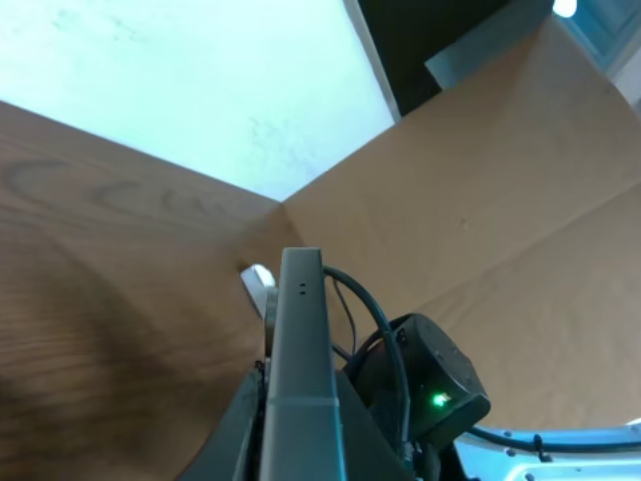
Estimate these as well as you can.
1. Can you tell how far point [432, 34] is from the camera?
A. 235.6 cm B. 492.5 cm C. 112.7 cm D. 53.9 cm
C
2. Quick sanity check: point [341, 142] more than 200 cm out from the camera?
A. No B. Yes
A
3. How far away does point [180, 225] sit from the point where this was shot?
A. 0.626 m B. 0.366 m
A
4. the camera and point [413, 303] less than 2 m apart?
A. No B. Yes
B
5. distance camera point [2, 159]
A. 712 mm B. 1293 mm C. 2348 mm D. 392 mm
D
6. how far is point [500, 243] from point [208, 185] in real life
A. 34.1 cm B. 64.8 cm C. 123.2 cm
B
